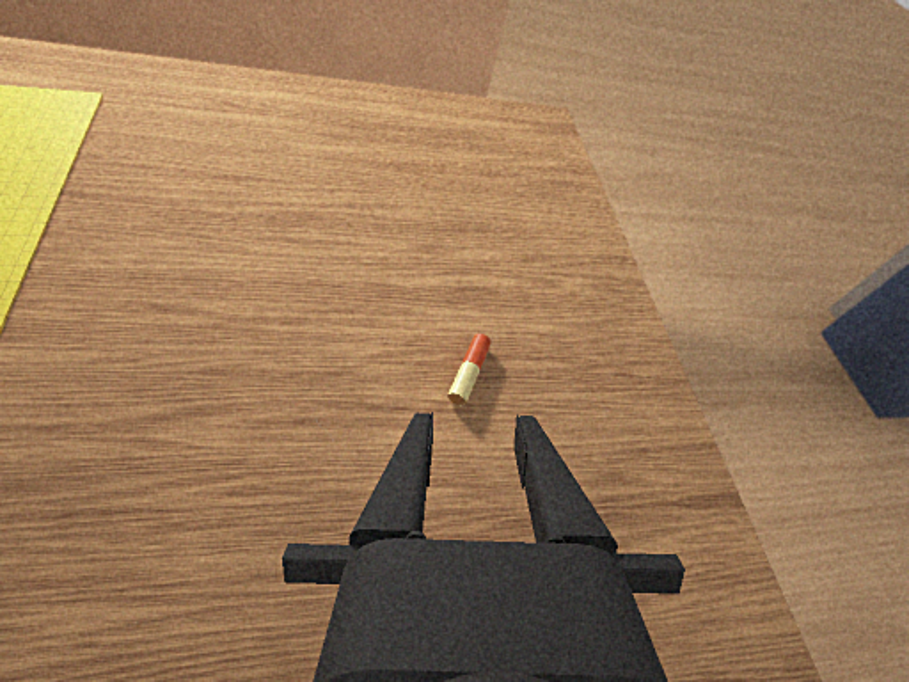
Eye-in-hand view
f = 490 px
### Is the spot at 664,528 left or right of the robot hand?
right

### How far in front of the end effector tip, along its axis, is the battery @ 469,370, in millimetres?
75 millimetres

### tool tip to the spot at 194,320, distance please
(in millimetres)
170 millimetres

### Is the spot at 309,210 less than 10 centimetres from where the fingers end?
no

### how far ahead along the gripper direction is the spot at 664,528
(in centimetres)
2.9 centimetres

